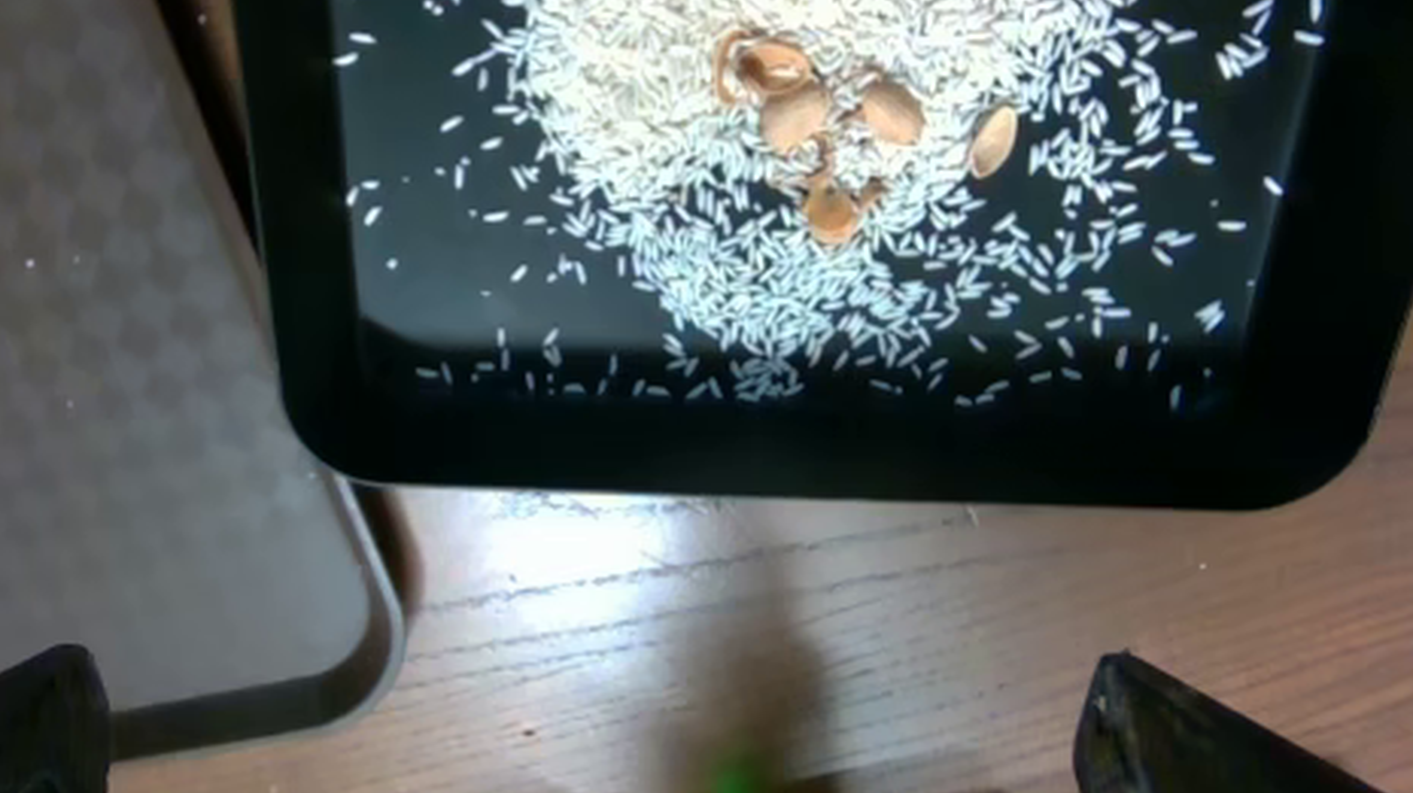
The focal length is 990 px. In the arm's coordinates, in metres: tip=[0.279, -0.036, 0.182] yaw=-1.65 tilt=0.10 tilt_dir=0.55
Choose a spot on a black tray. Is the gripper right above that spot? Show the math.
Black tray: at (1350, 126)
Going straight down, the gripper lands at: (624, 268)
Error right in the image ≈ 0.177 m
Error up in the image ≈ 0.043 m
Image right, in the arm's axes = (cos(yaw), sin(yaw)) = (cos(-1.65), sin(-1.65)) = (-0.079, -0.997)
Image up, in the arm's axes = (-sin(yaw), cos(yaw)) = (0.997, -0.079)
Move = error right × image right + error up × image up = 0.177 × (-0.079, -0.997) + 0.043 × (0.997, -0.079) = (0.029, -0.180) m
New position = tip + move = (0.279, -0.036) + (0.029, -0.180) = (0.308, -0.216) m
Distance to move = √(0.029² + (-0.180)²) = 0.182 m
Lined up (within 0.02 m)? 0.182 ≥ 0.02, so no
